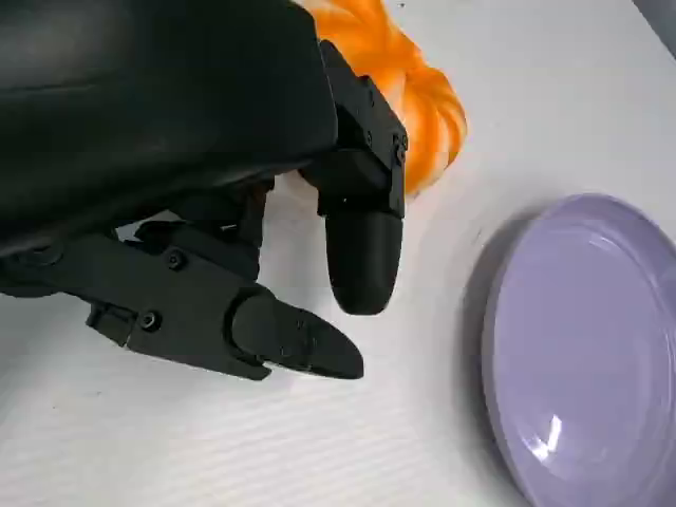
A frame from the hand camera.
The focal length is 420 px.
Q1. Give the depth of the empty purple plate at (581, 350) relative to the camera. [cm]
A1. 25.5 cm

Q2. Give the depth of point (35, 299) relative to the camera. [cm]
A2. 15.0 cm

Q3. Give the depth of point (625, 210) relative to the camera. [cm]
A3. 26.2 cm

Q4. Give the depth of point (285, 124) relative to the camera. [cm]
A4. 7.5 cm

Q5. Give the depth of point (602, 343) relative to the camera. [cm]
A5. 26.3 cm

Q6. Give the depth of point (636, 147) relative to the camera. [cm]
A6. 31.5 cm

